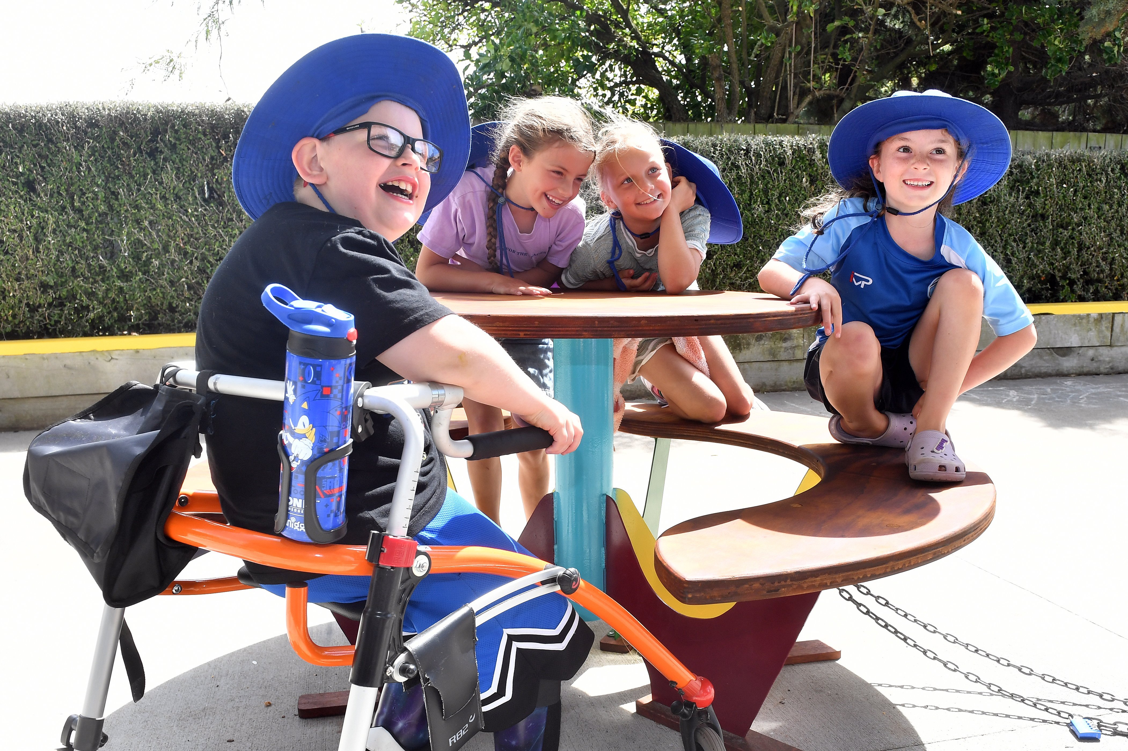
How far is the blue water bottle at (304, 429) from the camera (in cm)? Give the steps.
Opposite edges: (307, 299), (321, 543)
True size ~ 29.9 cm
Size in the image = sqrt((321 - 307)**2 + (543 - 299)**2) = 244 px
Focal length ~ 820 px
Depth = focal length * true size / size in the image = 820 * 29.9 / 244 = 100.5 cm
